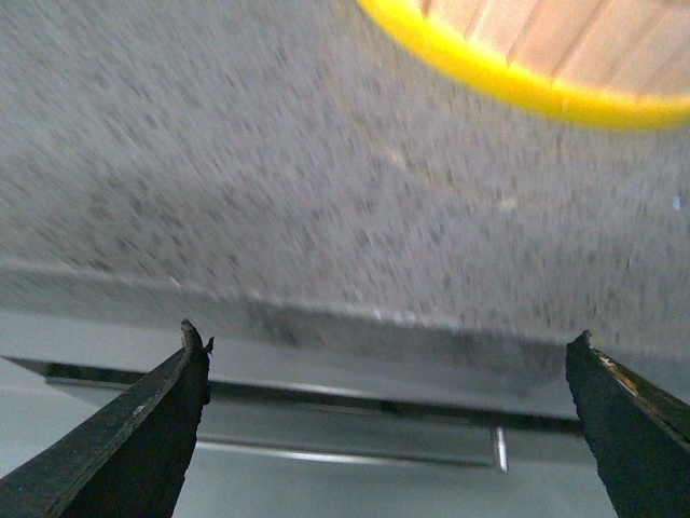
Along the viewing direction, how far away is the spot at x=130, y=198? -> The depth is 5.3 in.
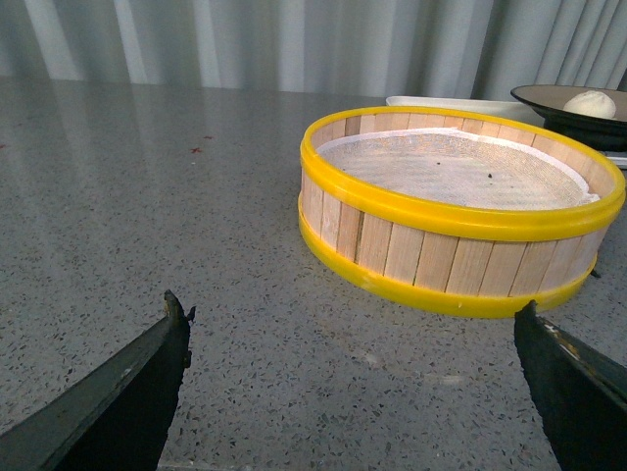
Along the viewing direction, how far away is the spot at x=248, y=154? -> The depth is 17.2 in.
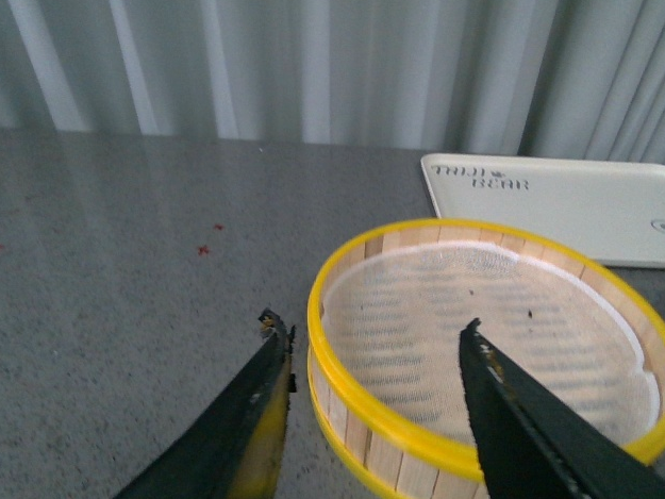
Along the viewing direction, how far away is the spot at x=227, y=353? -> The depth is 12.3 in.
